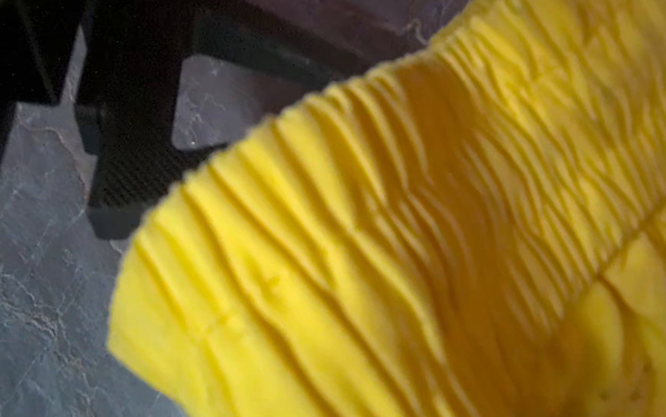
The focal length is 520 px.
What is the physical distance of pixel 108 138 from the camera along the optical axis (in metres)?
0.118

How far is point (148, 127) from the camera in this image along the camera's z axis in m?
0.121

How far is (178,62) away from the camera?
0.129 m

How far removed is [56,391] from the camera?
185 millimetres

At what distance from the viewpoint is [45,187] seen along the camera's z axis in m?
0.210

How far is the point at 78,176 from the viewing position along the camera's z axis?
20.7cm

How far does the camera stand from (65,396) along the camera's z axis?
0.183 meters

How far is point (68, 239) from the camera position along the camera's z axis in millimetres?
200

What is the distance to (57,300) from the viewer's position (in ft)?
0.638
